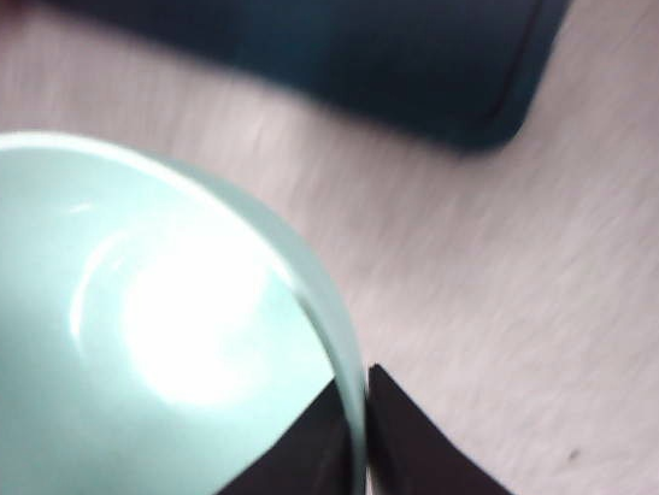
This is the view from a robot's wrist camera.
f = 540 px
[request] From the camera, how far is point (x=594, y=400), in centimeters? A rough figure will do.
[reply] Around 27 cm.
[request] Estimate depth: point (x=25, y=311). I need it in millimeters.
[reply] Around 150 mm.
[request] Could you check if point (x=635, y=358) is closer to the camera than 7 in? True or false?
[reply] False.
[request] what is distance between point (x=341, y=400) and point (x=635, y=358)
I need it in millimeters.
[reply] Around 221 mm.
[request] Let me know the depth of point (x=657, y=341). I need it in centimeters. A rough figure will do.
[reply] Around 26 cm.
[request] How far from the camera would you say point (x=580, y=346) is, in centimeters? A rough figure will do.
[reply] Around 27 cm.
